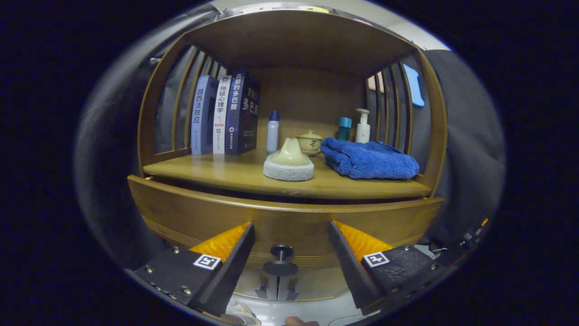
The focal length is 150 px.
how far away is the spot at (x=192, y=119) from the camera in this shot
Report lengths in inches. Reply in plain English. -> The camera depth at the spot at (x=192, y=119) is 11.6 inches.
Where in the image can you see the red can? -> This image doesn't seem to have a red can in it.
